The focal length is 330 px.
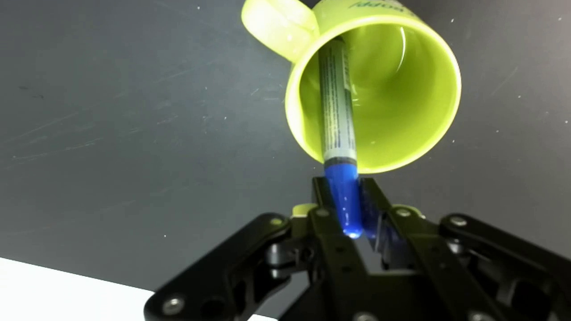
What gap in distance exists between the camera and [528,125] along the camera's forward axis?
270 millimetres

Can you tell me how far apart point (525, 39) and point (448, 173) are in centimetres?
12.3

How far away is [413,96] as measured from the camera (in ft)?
0.672

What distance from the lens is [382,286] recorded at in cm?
8.9

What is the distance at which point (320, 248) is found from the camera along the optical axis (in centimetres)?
9.8

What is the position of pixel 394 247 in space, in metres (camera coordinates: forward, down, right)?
(0.121, 0.031, 0.039)

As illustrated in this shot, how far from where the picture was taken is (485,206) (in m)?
0.325

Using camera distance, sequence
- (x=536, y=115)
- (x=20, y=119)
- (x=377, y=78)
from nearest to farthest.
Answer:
1. (x=377, y=78)
2. (x=536, y=115)
3. (x=20, y=119)

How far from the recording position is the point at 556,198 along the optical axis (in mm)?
314

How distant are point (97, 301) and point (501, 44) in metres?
0.586

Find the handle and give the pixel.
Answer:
(279, 29)

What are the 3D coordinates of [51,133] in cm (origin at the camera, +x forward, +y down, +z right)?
(30.9, -2.7, -22.2)

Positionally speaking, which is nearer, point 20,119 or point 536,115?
point 536,115

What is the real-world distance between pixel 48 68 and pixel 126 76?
0.065 meters

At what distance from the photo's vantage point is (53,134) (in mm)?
309

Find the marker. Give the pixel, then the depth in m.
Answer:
(338, 102), 0.185 m

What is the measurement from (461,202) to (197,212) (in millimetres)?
274

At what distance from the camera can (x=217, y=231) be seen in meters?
0.375

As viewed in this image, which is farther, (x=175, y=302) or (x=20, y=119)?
(x=20, y=119)
